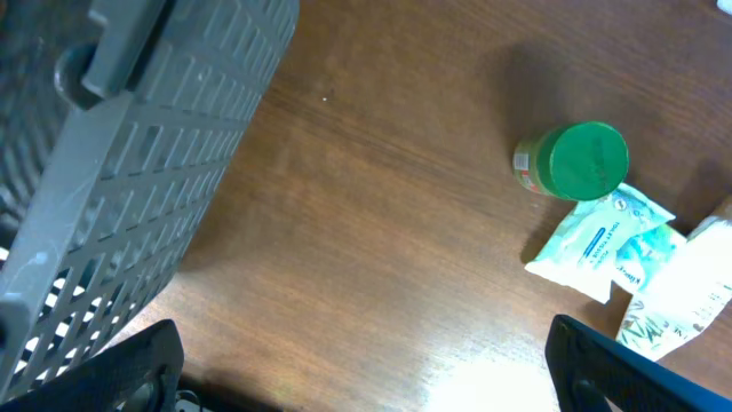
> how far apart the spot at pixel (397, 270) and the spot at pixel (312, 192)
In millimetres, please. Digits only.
123
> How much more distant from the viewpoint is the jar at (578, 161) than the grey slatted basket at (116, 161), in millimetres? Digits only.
142
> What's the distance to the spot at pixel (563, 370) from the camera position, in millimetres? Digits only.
87
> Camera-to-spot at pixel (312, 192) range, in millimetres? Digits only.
393
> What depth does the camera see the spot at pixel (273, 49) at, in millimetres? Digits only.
309
